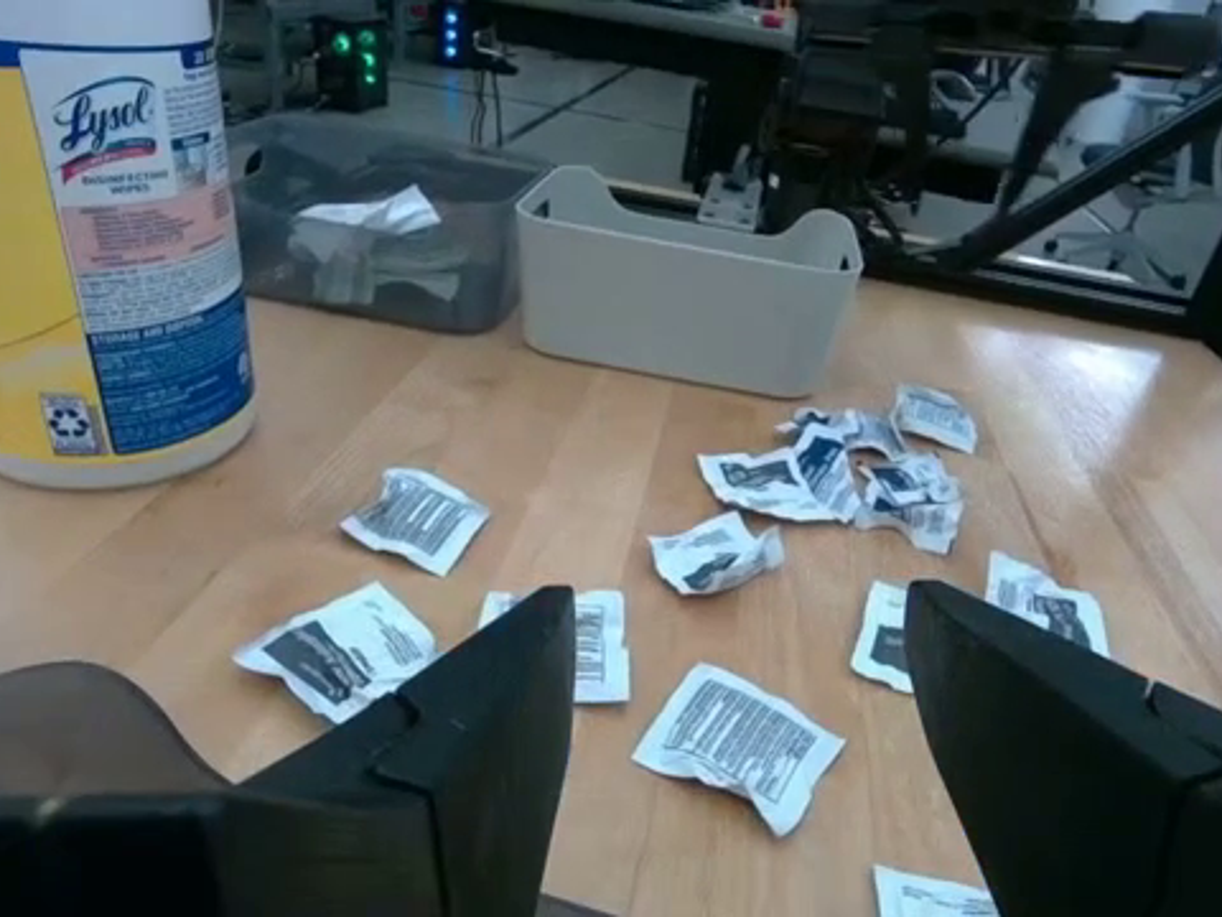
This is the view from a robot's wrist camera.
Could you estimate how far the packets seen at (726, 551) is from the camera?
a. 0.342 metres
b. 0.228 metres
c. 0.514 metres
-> a
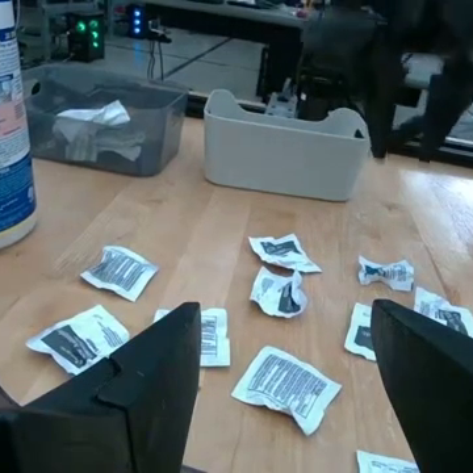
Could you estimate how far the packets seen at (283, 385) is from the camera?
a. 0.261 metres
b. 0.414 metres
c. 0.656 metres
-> a
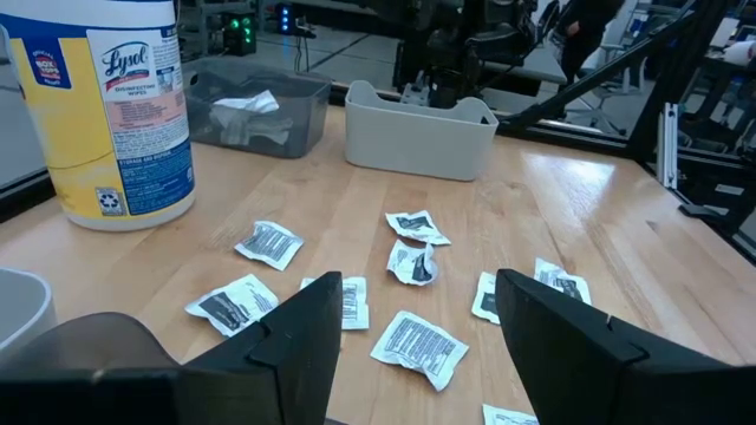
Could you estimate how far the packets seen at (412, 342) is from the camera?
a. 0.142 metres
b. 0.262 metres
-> b
